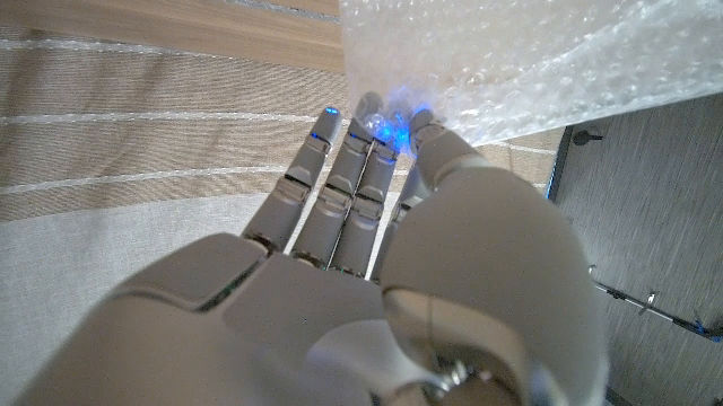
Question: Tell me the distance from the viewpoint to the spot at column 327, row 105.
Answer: 58.3 cm.

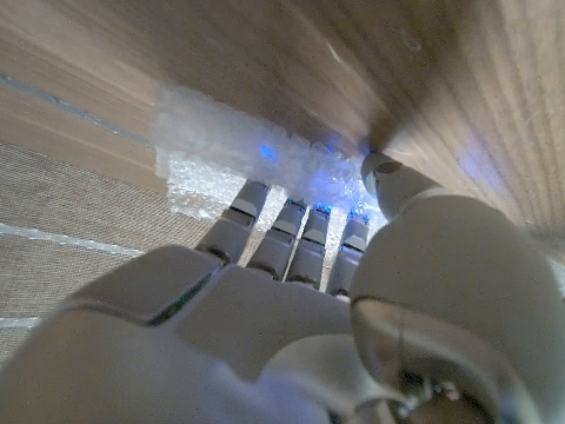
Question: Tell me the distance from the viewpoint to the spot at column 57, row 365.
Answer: 5.3 cm.

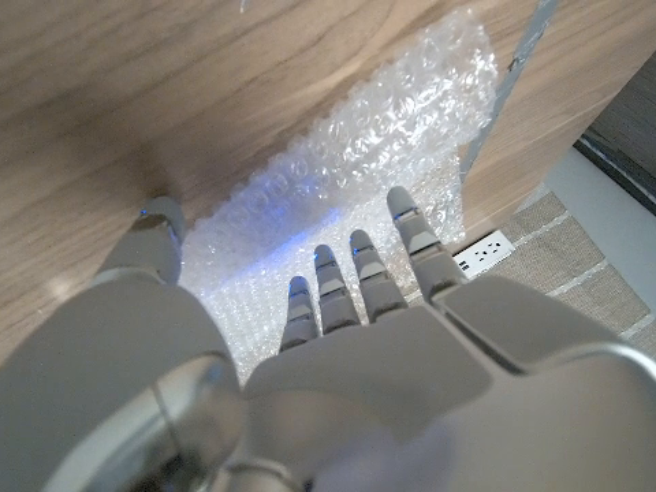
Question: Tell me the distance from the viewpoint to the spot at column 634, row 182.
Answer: 140.0 cm.

